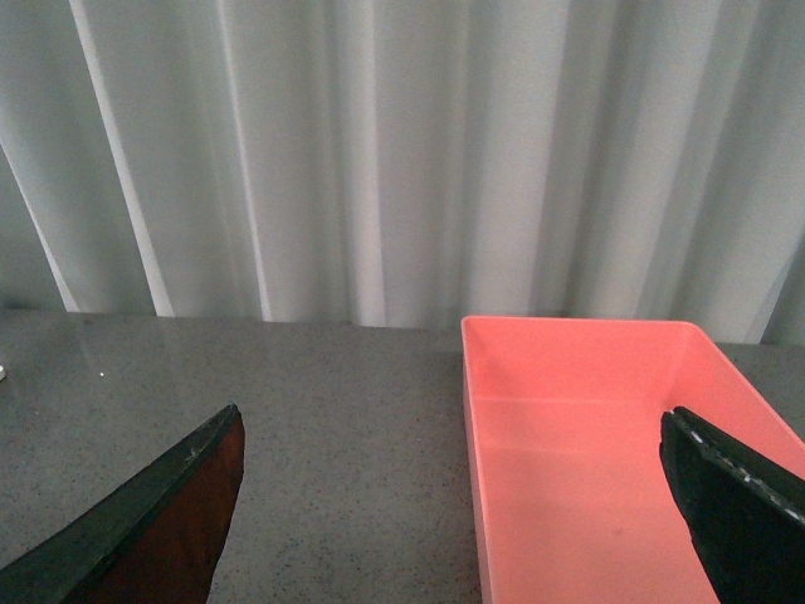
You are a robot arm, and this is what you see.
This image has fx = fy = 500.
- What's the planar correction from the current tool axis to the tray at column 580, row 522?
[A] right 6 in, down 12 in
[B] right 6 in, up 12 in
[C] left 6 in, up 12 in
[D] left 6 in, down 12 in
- A
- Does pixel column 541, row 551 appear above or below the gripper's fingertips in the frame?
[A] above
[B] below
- B
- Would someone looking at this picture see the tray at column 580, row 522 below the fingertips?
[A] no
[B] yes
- B
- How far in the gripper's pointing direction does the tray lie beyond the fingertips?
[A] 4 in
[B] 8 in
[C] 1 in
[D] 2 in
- B
